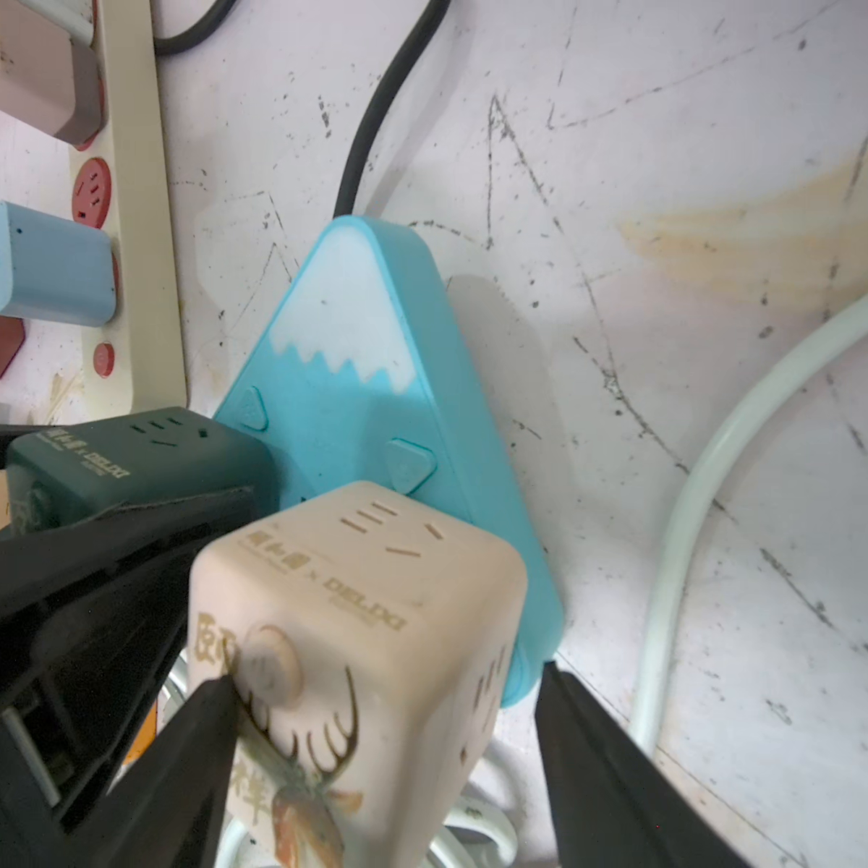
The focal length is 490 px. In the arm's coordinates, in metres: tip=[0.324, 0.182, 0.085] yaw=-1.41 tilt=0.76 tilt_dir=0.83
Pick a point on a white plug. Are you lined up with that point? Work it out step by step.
White plug: at (357, 604)
Where the gripper would land if lowered straight down: (385, 702)
Offset right in the image ≈ 0.001 m
Offset up in the image ≈ 0.021 m
Image right, in the arm's axes = (cos(yaw), sin(yaw)) = (cos(-1.41), sin(-1.41)) = (0.160, -0.987)
Image up, in the arm's axes = (-sin(yaw), cos(yaw)) = (0.987, 0.160)
Move = offset right × image right + offset up × image up = 0.001 × (0.160, -0.987) + 0.021 × (0.987, 0.160) = (0.021, 0.002) m
Target = tip + move = (0.324, 0.182) + (0.021, 0.002) = (0.345, 0.184) m
Distance to move = √(0.021² + 0.002²) = 0.021 m
Lined up (within 0.02 m)? 0.021 ≥ 0.02, so no
